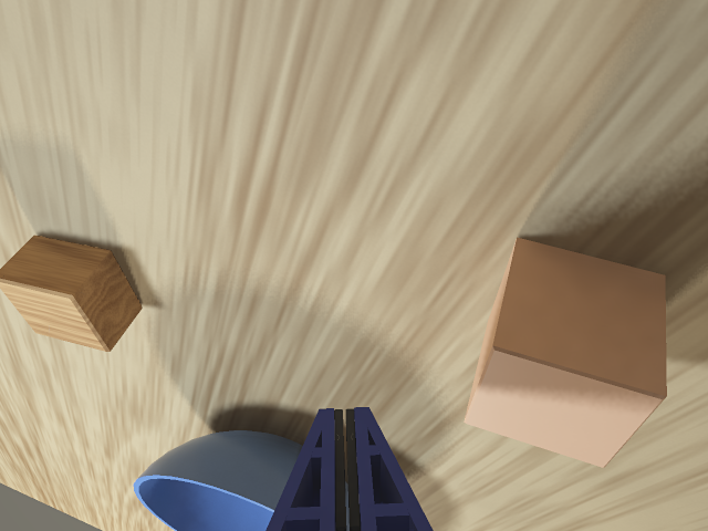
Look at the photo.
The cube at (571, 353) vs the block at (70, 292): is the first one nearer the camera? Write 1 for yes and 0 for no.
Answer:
1
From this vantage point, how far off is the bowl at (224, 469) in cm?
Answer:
Roughly 26.2cm.
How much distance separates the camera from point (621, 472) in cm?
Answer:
Roughly 22.6cm.
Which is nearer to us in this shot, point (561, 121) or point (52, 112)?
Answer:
Point (561, 121).
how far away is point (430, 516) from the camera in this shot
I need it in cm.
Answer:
Roughly 32.0cm.
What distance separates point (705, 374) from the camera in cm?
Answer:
Roughly 17.2cm.
